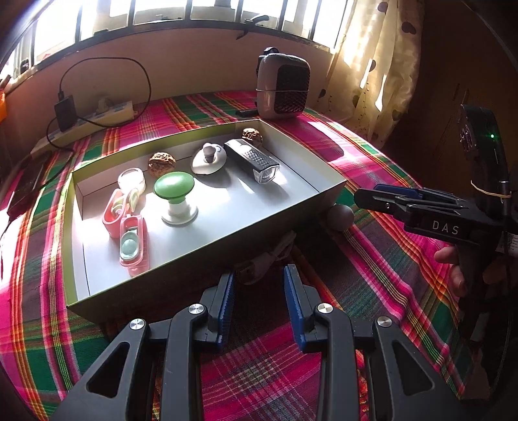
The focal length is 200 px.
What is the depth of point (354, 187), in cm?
23.8
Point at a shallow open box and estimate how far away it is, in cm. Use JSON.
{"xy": [327, 198], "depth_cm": 17.3}
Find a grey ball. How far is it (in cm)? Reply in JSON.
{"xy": [340, 217], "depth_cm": 16.8}
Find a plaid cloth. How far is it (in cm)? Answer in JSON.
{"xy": [372, 246], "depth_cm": 17.6}
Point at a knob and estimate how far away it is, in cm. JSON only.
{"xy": [209, 159], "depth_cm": 19.0}
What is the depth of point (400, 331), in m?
0.056
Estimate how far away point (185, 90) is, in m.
0.420
